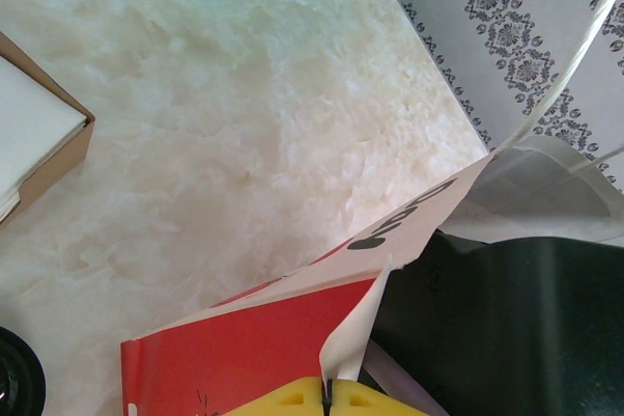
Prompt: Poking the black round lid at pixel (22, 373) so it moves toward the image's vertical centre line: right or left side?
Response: left

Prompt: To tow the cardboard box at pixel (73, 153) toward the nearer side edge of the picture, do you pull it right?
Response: no

